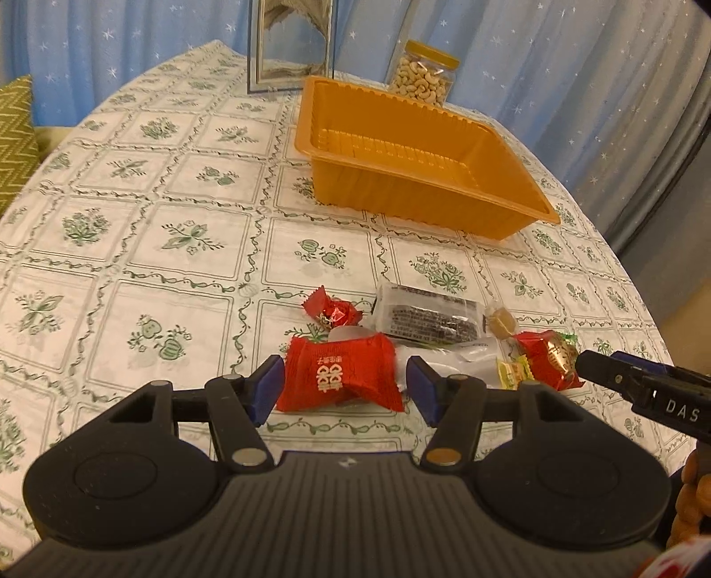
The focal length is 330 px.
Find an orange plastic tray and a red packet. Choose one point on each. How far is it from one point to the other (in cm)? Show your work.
Orange plastic tray: at (386, 153), depth ≈ 39.1 cm
Red packet: at (332, 311), depth ≈ 19.6 cm
Offset across the image ≈ 18.7 cm
Depth offset = 39.1 − 19.6 = 19.5 cm
Straight-line distance = √(offset across the image² + depth offset²) = √(18.7² + 19.5²) = 27.0 cm
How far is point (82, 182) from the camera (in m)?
0.230
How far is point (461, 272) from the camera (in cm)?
28.2
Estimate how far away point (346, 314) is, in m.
0.198
